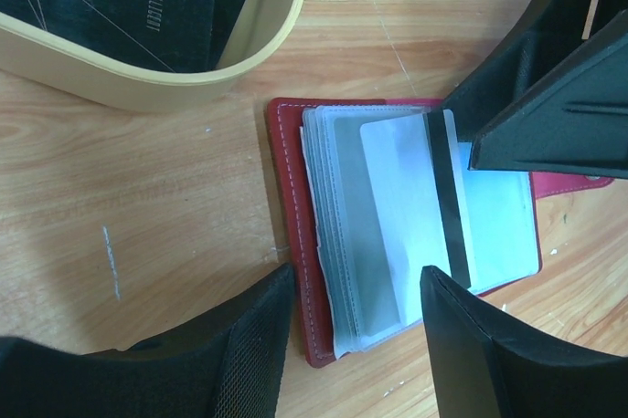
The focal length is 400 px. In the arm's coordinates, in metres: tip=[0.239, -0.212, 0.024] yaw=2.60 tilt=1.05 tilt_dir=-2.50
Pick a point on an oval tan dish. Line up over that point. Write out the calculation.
Oval tan dish: at (4, 43)
Going straight down, the gripper lands at: (350, 271)
Offset right in the image ≈ -0.101 m
Offset up in the image ≈ 0.051 m
Image right, in the arm's axes = (cos(yaw), sin(yaw)) = (cos(2.60), sin(2.60)) = (-0.857, 0.516)
Image up, in the arm's axes = (-sin(yaw), cos(yaw)) = (-0.516, -0.857)
Move = offset right × image right + offset up × image up = -0.101 × (-0.857, 0.516) + 0.051 × (-0.516, -0.857) = (0.060, -0.096) m
New position = tip + move = (0.239, -0.212) + (0.060, -0.096) = (0.299, -0.308) m
Distance to move = √(0.060² + (-0.096)²) = 0.113 m
Lined up already (within 0.02 m)? 0.113 ≥ 0.02, so no
